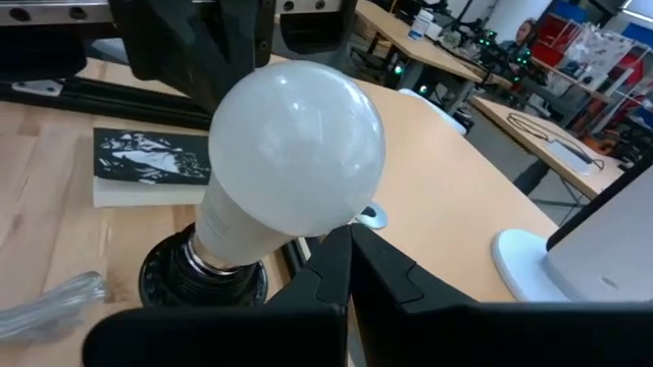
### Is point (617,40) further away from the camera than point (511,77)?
Yes.

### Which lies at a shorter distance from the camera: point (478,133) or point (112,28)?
point (112,28)

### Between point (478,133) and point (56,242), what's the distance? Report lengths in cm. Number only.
367.2

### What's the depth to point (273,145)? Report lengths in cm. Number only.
10.1

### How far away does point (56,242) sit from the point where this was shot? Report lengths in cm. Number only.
32.6

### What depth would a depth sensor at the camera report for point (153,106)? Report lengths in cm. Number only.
52.7

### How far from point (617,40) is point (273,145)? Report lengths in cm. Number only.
517.9

